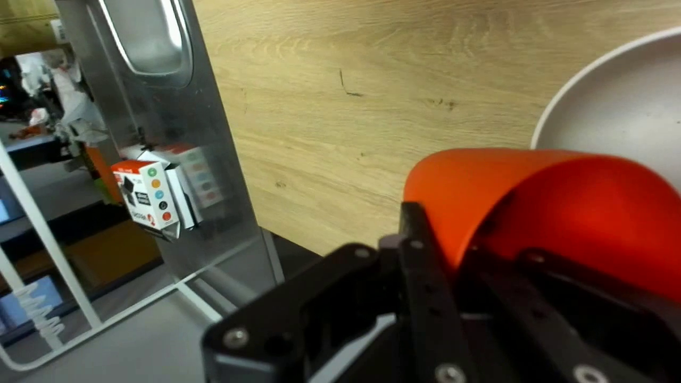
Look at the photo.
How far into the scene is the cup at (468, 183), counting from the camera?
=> 0.139 m
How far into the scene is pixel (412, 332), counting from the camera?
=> 0.081 m
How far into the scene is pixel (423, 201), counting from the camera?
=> 0.160 m
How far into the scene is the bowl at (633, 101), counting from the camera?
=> 0.227 m
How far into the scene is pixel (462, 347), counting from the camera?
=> 0.075 m
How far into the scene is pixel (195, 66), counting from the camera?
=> 0.675 m
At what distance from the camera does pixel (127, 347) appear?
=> 1.138 m
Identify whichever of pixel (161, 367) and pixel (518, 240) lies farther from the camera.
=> pixel (161, 367)
